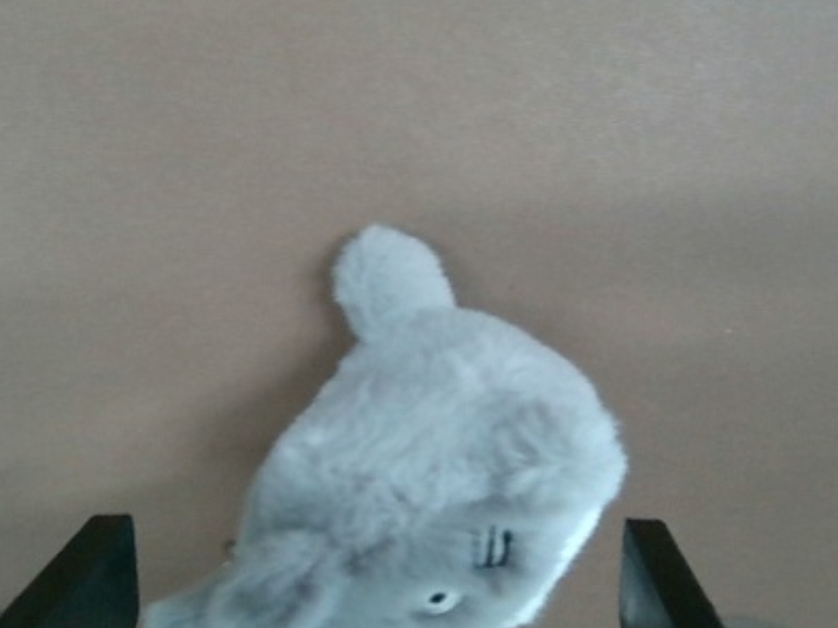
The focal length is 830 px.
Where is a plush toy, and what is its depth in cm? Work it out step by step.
Pixel: (426, 501)
Edge pixels: (272, 448), (545, 596)
Apparent size = √((545 − 272)² + (596 − 448)²) = 311 px
Actual size ≈ 6.5 cm
Depth = focal length × actual size / apparent size = 830 × 6.5 / 311 = 17.3 cm
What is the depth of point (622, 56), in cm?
25.1
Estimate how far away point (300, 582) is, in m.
0.154
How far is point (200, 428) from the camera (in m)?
0.229
